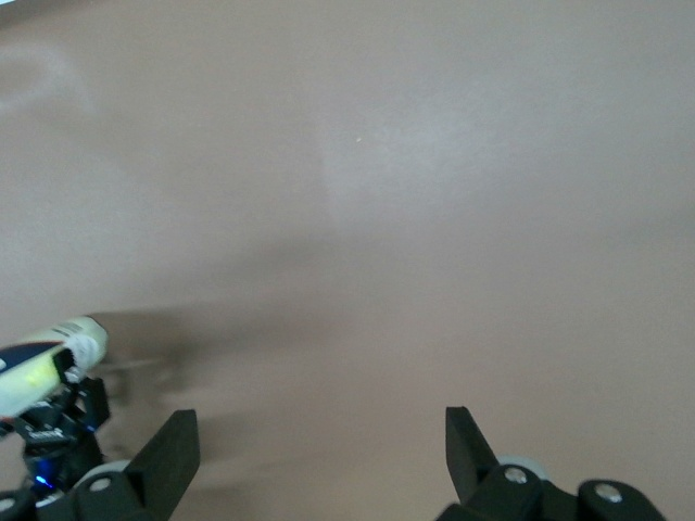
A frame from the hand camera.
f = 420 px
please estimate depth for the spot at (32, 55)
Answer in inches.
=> Estimated at 20.9 inches.
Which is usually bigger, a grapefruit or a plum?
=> A grapefruit
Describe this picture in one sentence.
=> Two black gripper fingers reach in from the bottom over a mostly bare, pale surface, with a rounded, light-coloured object and some black machinery at the left edge.
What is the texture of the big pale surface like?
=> Smooth, with a soft sheen
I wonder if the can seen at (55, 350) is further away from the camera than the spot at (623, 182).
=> no
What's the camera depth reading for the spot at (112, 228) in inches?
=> 22.4 inches or so.
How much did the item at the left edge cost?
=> I can't tell its price from the photo.
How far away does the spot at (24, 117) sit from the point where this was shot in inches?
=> Roughly 21.4 inches.
